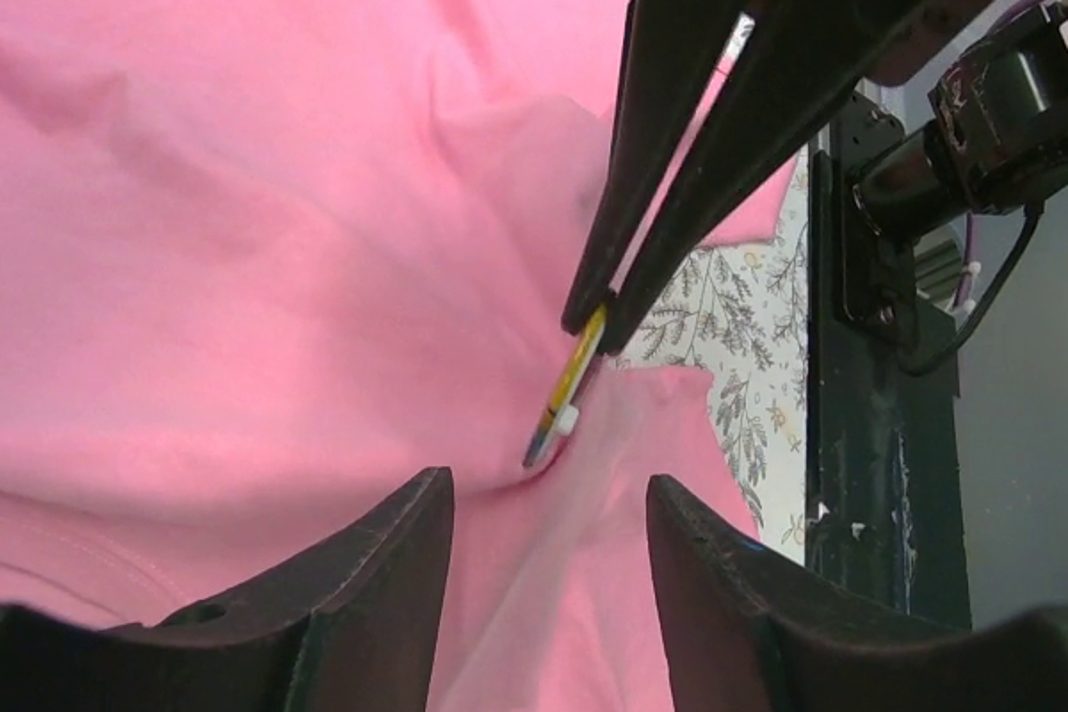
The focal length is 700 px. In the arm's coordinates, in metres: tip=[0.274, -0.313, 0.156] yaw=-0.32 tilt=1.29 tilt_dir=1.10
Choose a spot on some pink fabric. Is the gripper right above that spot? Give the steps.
Pink fabric: pixel (308, 164)
Going straight down, the gripper lands at: (388, 566)
Error right in the picture ~ -0.051 m
Error up in the picture ~ 0.163 m
Picture right, in the arm's axes = (cos(yaw), sin(yaw)) = (cos(-0.32), sin(-0.32)) = (0.949, -0.315)
Picture up, in the arm's axes = (-sin(yaw), cos(yaw)) = (0.315, 0.949)
Move = error right * picture right + error up * picture up = -0.051 * (0.949, -0.315) + 0.163 * (0.315, 0.949) = (0.003, 0.171) m
New position = tip + move = (0.274, -0.313) + (0.003, 0.171) = (0.277, -0.142) m
Distance to move = sqrt(0.003**2 + 0.171**2) = 0.171 m
Lined up (within 0.02 m)? 0.171 >= 0.02, so no
